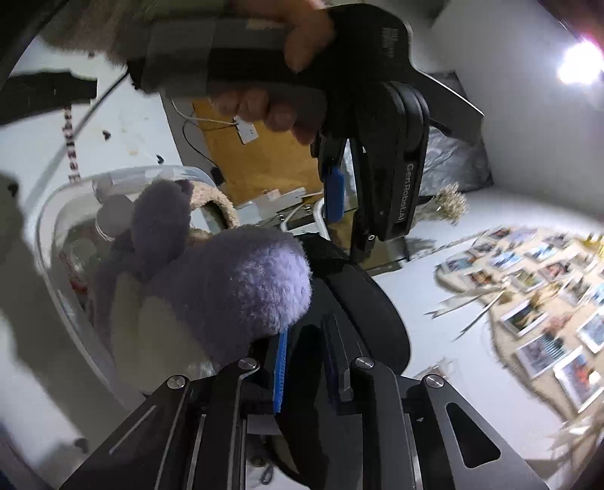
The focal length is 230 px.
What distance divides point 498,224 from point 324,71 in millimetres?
799

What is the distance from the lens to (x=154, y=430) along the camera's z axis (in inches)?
1.66

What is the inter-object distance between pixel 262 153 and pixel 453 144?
3.312 ft

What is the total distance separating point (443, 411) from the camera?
0.161 feet

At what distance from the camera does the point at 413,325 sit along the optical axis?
41.3cm

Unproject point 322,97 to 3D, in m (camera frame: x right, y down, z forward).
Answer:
(0.009, -0.084, 0.099)

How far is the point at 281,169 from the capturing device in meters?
1.076

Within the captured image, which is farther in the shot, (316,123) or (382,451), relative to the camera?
(316,123)

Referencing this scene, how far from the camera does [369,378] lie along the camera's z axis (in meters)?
0.069

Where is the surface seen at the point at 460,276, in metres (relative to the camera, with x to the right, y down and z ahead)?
(0.373, 0.039, 0.464)

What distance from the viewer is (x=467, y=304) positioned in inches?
15.00

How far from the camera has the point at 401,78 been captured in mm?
76

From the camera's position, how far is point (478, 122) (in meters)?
0.098

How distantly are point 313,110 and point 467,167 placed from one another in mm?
1313

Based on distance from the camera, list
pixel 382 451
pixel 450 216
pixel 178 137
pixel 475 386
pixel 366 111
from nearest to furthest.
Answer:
pixel 382 451
pixel 366 111
pixel 475 386
pixel 450 216
pixel 178 137

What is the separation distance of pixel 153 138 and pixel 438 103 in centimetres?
61.8

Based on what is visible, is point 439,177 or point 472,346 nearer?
point 472,346

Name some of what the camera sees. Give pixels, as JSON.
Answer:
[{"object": "clear container", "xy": [67, 212]}, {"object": "visor", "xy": [362, 302]}]
